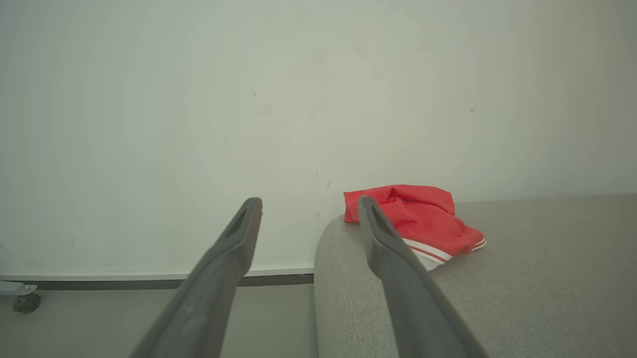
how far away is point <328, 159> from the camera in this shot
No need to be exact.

64 cm or so.

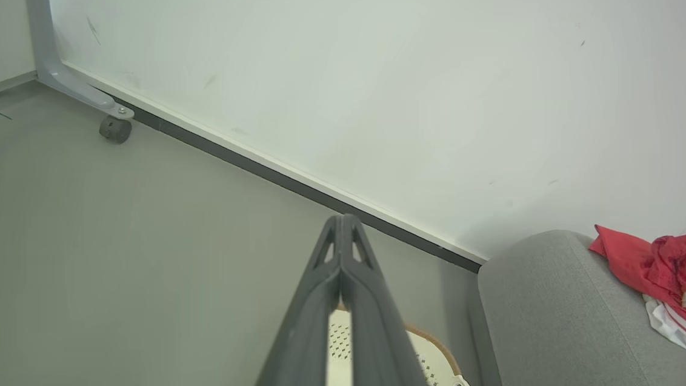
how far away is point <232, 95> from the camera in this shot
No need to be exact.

63 cm or so.

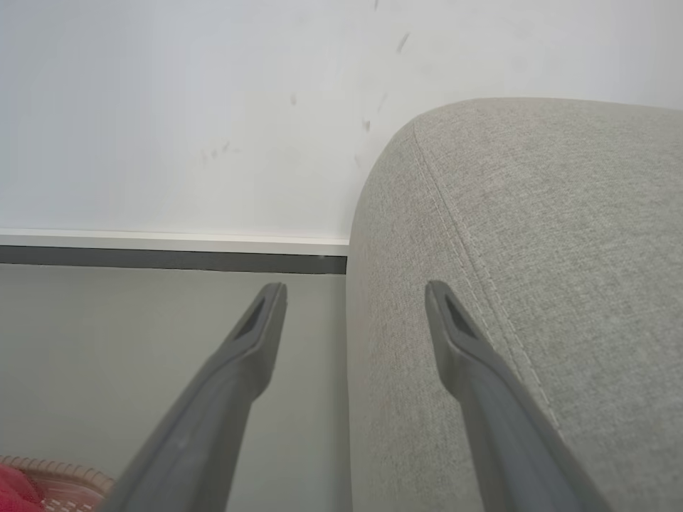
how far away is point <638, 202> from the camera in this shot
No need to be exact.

13 cm or so.

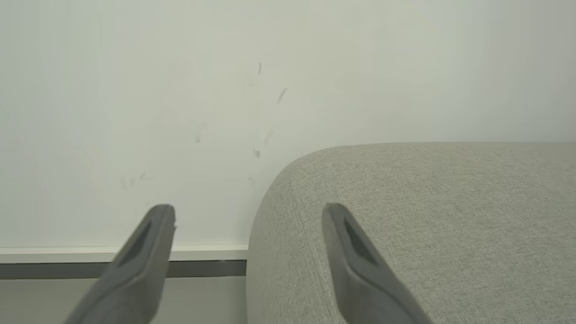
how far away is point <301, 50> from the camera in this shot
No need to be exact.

50 cm or so.

